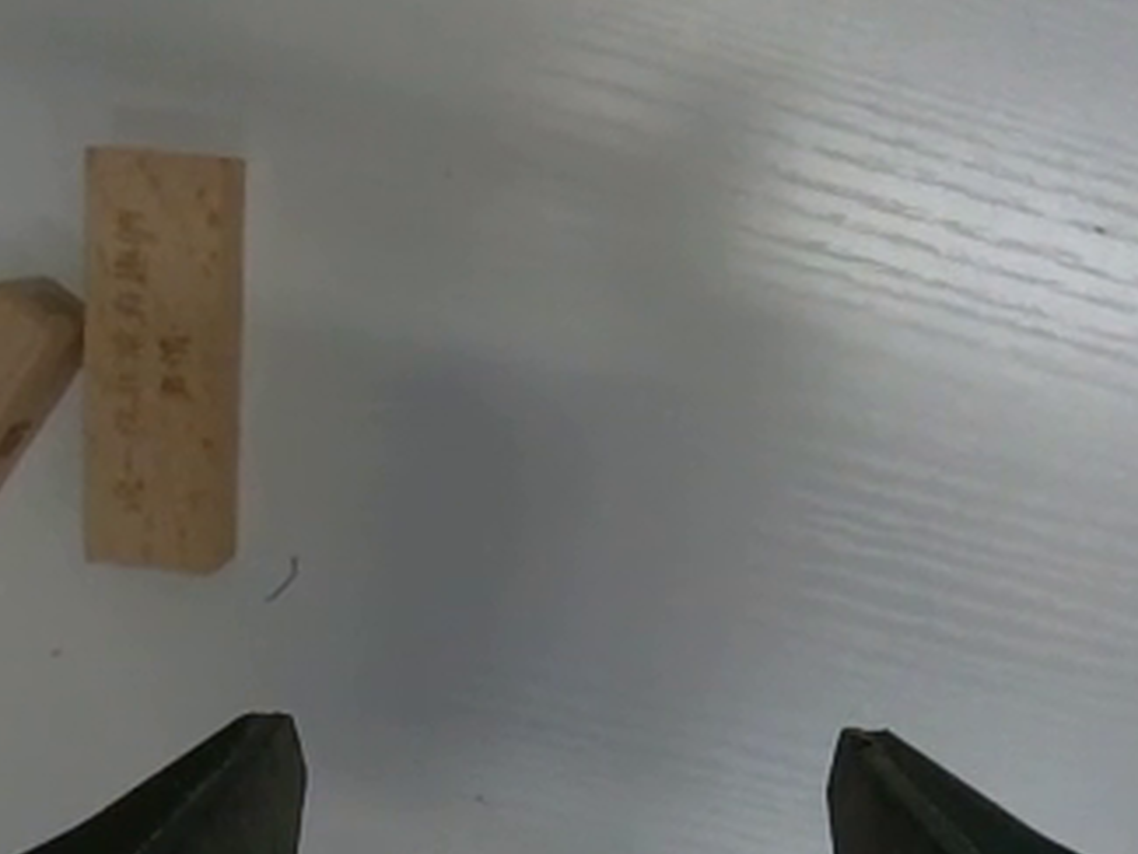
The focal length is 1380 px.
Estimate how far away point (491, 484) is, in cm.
25.9
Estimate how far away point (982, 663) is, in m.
0.261
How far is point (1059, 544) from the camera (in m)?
0.254
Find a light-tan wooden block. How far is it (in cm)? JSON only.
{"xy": [159, 208], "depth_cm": 23.8}
